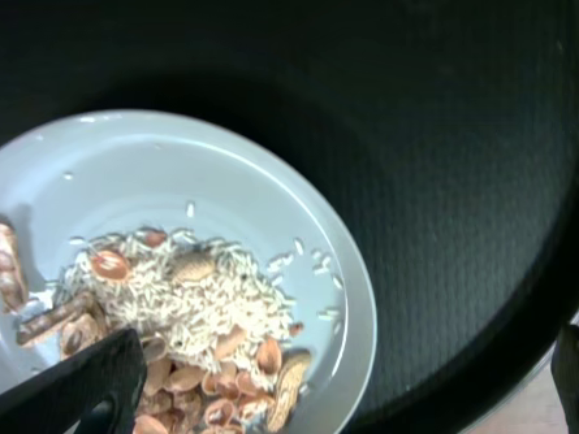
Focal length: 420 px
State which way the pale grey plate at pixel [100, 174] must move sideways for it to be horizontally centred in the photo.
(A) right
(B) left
A
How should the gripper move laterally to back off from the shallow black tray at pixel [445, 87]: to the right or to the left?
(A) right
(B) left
B
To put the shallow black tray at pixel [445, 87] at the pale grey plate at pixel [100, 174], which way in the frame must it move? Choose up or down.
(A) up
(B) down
B
